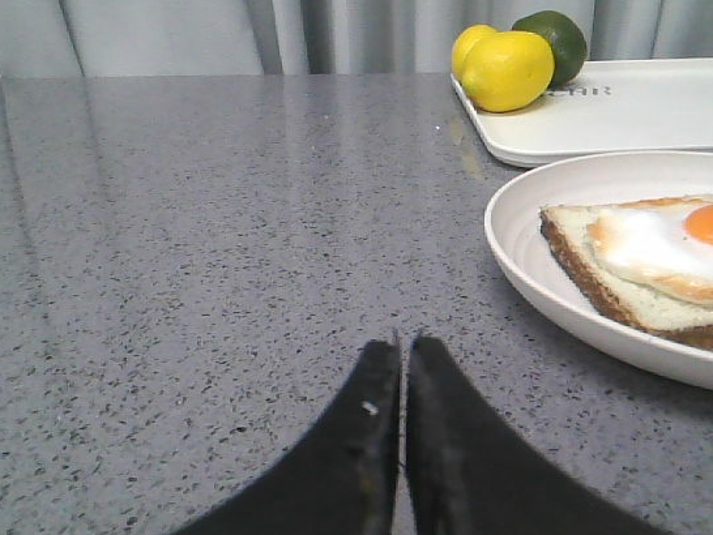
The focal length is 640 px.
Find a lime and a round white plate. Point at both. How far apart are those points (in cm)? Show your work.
Lime: at (555, 41), depth ≈ 55.9 cm
Round white plate: at (558, 300), depth ≈ 22.0 cm
Difference in the image plane ≈ 20.6 cm
Depth difference = 55.9 - 22.0 = 33.9 cm
Distance = sqrt(difference in the image plane^2 + depth difference^2) = sqrt(20.6^2 + 33.9^2) = 39.7 cm
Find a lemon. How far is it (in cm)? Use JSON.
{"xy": [507, 71], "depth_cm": 49.8}
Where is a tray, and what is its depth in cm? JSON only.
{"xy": [660, 105], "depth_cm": 55.1}
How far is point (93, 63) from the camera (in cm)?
67.0
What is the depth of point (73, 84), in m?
0.645
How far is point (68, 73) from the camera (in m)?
0.670
